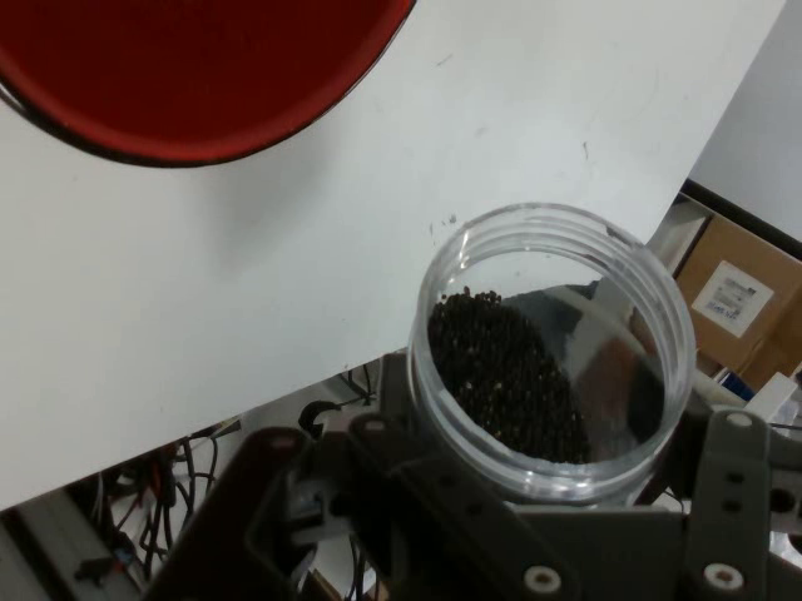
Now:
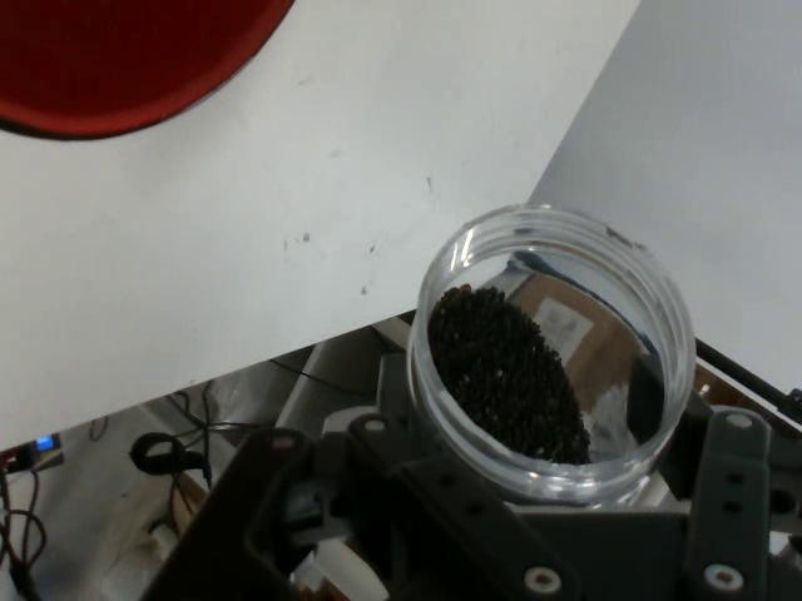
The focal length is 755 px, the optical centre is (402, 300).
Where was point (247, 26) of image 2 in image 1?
[371, 24]
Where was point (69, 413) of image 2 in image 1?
[230, 403]
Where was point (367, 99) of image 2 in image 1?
[513, 70]
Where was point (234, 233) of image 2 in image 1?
[378, 222]
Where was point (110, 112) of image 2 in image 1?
[236, 132]
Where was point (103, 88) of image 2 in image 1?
[228, 107]
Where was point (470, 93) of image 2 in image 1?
[630, 48]
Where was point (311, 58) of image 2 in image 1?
[449, 36]
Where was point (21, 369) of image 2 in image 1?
[183, 367]
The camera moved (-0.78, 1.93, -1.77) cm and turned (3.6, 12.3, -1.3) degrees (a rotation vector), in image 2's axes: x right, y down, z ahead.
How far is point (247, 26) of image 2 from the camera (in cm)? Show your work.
Same point in image 1: (371, 24)
Lens distortion: small
Corrected for the turn = (371, 24) rotated by (-3.6, -12.3, 1.3) degrees = (213, 67)
Disparity in y = 67 - 26 = 41 px
Pixels from centre = 67 - 300 = -233 px
Depth = (focal length * move down - pixels from centre * move ahead) / disparity = (755 * 1.93 - (-233) * (-1.77)) / 41 = (1457.15 - 412.41) / 41 = 1044.74 / 41 = 25.5 cm
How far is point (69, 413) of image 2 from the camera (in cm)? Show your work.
Same point in image 1: (230, 403)
Lens distortion: small
Corrected for the turn = (230, 403) rotated by (-3.6, -12.3, 1.3) degrees = (42, 456)
Disparity in y = 456 - 413 = 43 px
Pixels from centre = 456 - 300 = 156 px
Depth = (focal length * move down - pixels from centre * move ahead) / disparity = (755 * 1.93 - 156 * (-1.77)) / 43 = (1457.15 - (-276.12)) / 43 = 1733.27 / 43 = 40.3 cm
